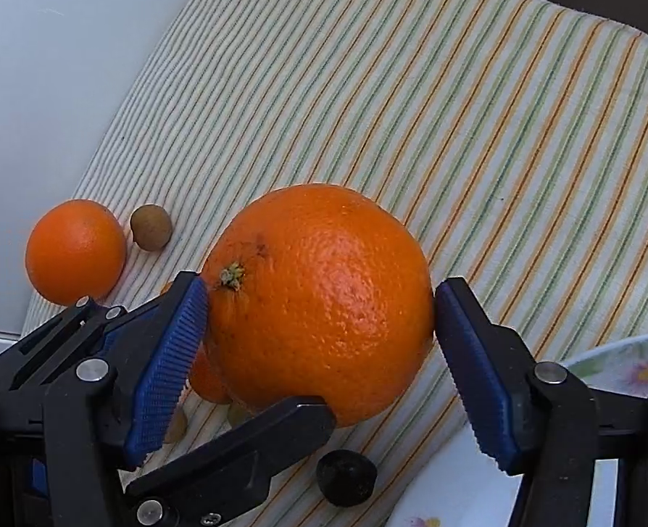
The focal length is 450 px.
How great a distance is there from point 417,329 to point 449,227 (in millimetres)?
68

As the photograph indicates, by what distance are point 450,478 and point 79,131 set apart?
1.112 feet

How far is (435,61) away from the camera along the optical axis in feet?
0.61

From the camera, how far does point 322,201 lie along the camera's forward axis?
123 mm

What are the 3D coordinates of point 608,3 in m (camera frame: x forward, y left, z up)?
(0.305, -0.278, 0.229)

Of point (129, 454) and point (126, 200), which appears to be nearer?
point (129, 454)

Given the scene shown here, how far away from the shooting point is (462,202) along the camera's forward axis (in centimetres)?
17.0

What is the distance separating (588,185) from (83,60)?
332mm

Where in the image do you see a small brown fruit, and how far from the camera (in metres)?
(151,227), 0.243 metres

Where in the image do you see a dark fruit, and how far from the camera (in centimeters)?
[346, 478], 16.3 centimeters

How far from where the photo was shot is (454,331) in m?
0.11

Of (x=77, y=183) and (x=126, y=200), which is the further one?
(x=77, y=183)

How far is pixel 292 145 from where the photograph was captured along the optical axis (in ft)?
0.71

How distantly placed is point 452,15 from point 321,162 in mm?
96

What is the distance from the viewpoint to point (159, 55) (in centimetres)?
29.5

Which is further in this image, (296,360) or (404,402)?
(404,402)

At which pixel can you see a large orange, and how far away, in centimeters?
[321,303], 10.8 centimeters

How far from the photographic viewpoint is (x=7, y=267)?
0.32 meters

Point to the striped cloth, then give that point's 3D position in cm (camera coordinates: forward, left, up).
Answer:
(567, 118), at (15.1, -9.8, 5.3)

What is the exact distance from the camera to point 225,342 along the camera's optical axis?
0.12 m

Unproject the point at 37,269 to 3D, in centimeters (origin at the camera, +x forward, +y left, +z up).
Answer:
(24.0, 17.9, -1.3)
